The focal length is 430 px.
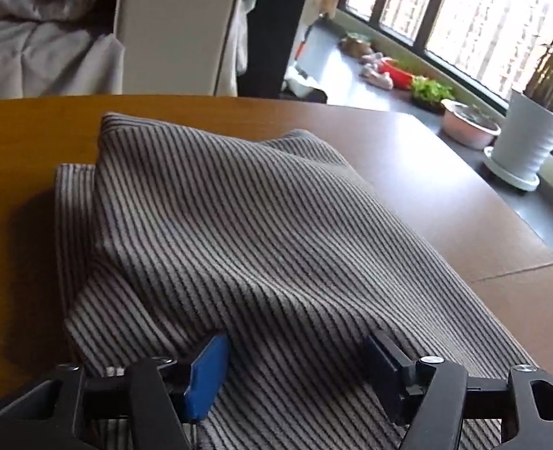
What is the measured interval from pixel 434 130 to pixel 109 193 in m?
2.181

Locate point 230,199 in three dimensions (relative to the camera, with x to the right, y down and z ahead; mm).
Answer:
(-22, -12, 203)

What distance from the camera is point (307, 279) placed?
17.9 centimetres

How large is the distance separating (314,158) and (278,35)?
125.8 centimetres

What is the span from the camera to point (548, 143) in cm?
160.2

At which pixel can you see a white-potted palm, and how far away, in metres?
(528, 141), 1.625 metres

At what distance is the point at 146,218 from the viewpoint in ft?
0.605

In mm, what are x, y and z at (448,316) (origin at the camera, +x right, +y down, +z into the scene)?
(77, 41, 178)

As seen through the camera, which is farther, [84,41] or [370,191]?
[84,41]

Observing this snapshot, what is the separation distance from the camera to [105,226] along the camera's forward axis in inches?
6.93

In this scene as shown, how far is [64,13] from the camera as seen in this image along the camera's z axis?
732mm

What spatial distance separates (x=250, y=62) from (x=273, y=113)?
1.069 metres

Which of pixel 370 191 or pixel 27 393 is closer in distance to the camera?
pixel 27 393

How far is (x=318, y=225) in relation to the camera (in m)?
0.207

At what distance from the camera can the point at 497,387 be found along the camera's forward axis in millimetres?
87

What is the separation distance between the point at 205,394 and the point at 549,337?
245mm

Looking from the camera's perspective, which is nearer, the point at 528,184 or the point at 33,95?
the point at 33,95

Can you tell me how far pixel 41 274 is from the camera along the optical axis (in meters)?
0.193
